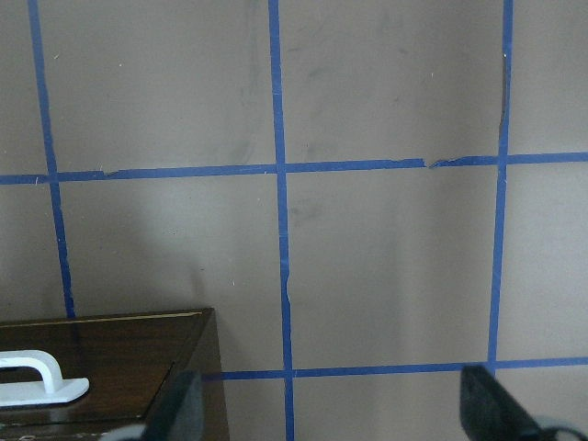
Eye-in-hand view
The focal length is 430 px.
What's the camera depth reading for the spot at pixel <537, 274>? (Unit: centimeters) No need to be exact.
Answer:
48 cm
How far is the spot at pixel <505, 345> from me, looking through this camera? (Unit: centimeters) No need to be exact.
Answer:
50 cm
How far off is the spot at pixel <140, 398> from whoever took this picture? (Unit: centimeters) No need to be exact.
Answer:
33 cm
